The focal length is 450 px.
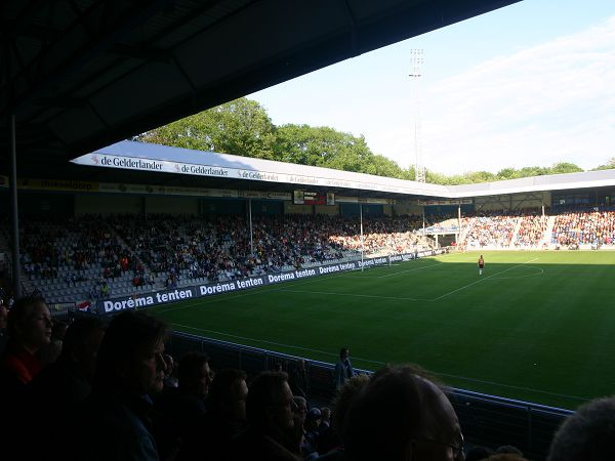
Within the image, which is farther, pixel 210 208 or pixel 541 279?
pixel 210 208

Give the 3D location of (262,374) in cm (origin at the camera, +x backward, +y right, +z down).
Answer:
(-311, -31, 99)

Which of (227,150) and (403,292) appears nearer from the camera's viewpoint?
(403,292)

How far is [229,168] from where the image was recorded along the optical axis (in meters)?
29.9

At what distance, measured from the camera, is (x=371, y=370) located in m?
12.8

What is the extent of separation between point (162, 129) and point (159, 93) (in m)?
45.4

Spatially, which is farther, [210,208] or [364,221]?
[364,221]

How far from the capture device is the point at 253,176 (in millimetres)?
31438

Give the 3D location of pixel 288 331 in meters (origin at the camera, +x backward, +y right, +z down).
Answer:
(-18.61, -0.78, 4.14)

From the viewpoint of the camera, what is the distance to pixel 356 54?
7480mm

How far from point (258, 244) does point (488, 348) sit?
28.1 m

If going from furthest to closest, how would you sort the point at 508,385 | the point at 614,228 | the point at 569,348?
1. the point at 614,228
2. the point at 569,348
3. the point at 508,385

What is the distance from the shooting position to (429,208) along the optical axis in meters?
69.4

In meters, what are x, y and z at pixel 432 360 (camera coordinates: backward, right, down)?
(-13.92, 3.82, 3.97)

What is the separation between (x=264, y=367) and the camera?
459 inches

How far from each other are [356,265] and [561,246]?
27.5m

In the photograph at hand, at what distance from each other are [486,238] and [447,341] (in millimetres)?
47015

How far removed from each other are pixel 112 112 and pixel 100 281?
60.3ft

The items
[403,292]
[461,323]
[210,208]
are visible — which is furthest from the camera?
[210,208]

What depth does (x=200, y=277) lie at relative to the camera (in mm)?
32156

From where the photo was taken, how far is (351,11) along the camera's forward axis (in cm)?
700

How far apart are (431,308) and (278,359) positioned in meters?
12.2

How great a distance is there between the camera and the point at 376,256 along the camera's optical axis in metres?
47.3
